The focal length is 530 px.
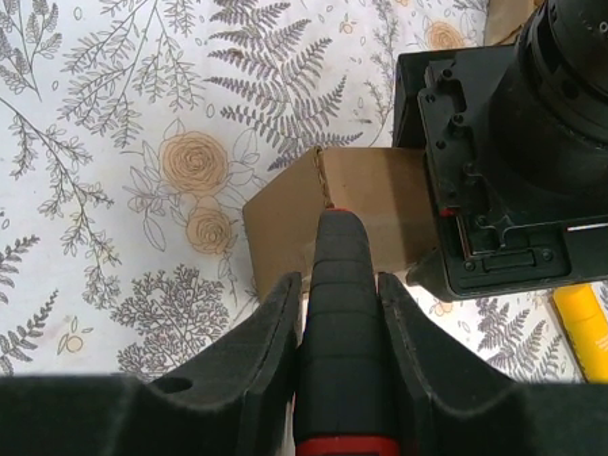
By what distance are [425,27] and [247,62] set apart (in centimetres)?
16.2

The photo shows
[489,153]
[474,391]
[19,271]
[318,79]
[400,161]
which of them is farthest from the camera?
[318,79]

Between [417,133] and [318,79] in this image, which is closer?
[417,133]

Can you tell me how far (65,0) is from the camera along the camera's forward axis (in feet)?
1.010

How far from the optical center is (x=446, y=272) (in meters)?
0.192

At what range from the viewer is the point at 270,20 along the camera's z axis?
0.360m

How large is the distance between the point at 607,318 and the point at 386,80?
0.272 meters

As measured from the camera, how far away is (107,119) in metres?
0.302

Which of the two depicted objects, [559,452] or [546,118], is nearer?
[559,452]

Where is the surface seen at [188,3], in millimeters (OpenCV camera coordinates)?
(-72, -142, 338)

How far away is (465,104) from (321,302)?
0.373ft

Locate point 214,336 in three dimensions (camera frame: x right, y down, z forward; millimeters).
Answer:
(-49, 60, 299)

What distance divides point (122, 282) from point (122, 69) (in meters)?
0.122

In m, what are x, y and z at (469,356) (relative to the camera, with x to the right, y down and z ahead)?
(0.027, 0.021, 0.086)

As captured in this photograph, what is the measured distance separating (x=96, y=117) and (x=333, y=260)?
213 millimetres

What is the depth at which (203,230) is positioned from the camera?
0.310m

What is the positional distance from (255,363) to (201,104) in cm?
26.5

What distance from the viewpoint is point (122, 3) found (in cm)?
32.1

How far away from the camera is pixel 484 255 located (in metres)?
0.185

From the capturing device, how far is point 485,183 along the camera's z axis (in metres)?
0.184

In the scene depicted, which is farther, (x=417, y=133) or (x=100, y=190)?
(x=100, y=190)

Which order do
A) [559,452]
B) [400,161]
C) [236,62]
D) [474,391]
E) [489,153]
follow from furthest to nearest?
[236,62]
[400,161]
[489,153]
[474,391]
[559,452]

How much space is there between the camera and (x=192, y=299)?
299mm
